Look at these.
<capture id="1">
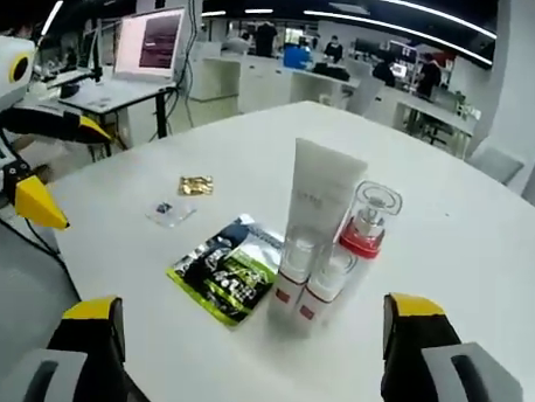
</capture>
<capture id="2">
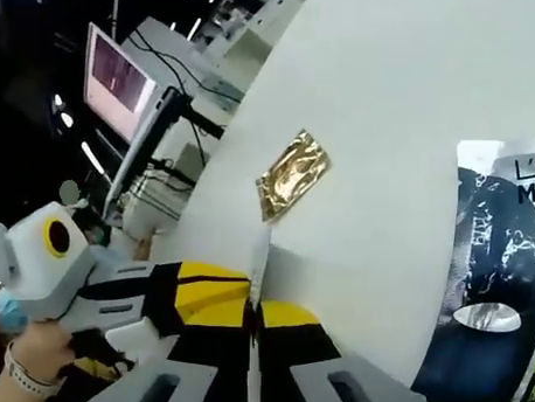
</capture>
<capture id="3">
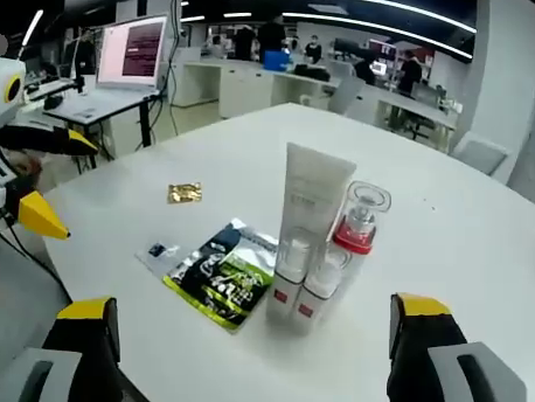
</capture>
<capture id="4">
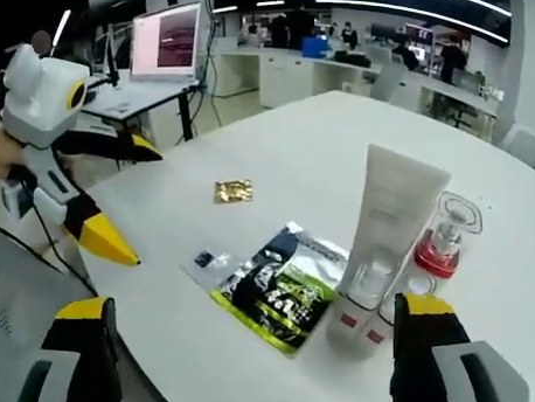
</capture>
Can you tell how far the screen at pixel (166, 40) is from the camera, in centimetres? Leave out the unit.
57.9
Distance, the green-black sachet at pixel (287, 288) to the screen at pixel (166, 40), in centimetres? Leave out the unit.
72.8
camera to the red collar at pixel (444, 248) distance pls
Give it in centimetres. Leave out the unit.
14.5
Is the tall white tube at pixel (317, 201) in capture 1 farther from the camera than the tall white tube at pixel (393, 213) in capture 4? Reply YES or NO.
YES.
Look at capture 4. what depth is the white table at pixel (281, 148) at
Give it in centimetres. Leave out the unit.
56.7
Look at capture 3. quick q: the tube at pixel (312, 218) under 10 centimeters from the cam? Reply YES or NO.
NO.
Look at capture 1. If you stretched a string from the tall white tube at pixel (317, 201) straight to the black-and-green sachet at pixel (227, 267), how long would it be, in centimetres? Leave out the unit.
16.6
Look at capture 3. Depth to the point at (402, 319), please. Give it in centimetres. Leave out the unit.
7.9
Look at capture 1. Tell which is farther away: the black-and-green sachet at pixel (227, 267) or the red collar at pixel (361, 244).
black-and-green sachet
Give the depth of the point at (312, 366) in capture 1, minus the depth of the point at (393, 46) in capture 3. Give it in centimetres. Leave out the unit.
-357.6
